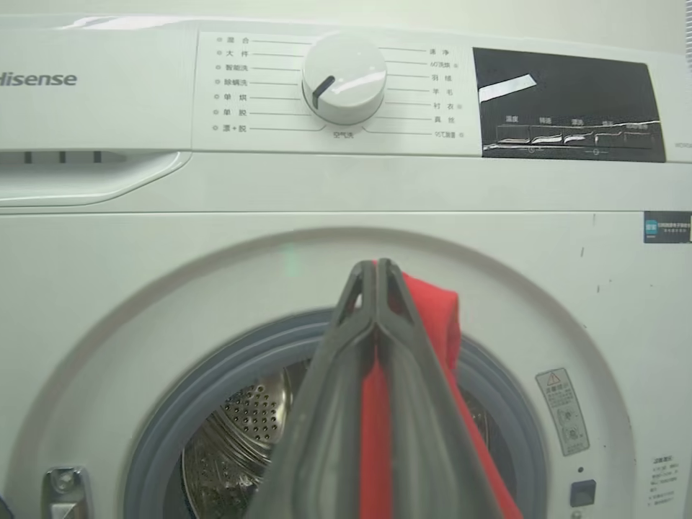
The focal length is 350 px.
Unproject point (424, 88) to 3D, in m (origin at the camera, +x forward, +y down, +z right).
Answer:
(0.244, -0.122, 0.056)

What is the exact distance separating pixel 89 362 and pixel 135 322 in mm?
40

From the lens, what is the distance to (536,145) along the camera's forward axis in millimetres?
245

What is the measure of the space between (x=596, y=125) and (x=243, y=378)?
0.325m

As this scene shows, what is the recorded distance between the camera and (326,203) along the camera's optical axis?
24.1 cm

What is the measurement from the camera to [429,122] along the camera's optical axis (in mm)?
243

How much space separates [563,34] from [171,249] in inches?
13.25

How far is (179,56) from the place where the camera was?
0.240 m

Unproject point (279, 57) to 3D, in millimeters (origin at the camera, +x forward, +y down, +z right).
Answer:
(242, -138, -45)

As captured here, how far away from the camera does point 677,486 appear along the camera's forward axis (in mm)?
275

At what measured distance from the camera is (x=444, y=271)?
0.260 m

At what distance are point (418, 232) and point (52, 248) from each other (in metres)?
0.236

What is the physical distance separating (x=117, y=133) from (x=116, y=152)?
0.039ft

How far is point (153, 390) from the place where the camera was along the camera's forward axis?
26.9cm

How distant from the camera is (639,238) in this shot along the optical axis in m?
0.250

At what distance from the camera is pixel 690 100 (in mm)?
252

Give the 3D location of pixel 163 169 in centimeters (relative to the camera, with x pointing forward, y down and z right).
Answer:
(23.8, -5.8, -11.7)

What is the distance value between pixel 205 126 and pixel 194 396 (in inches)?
7.42
